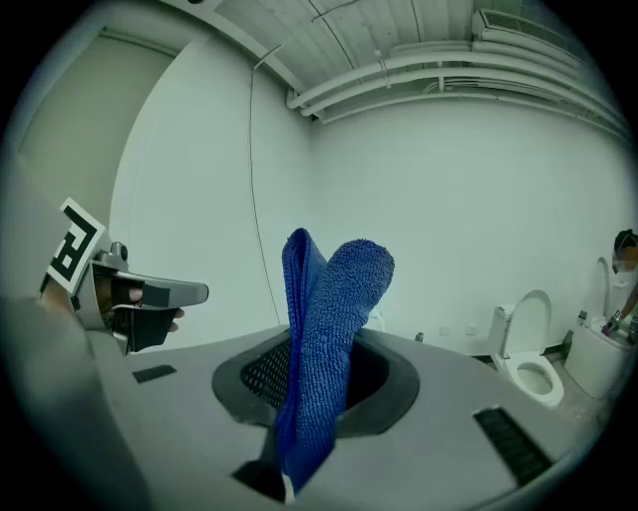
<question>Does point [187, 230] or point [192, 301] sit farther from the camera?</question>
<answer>Point [187, 230].</answer>
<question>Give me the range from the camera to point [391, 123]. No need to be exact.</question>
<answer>Roughly 1.14 m.</answer>
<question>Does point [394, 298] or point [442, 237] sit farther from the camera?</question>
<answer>Point [394, 298] is deeper.</answer>
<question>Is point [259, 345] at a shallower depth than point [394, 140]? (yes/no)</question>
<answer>Yes</answer>
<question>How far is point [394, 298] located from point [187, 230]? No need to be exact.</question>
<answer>Looks like 1.59 m.</answer>
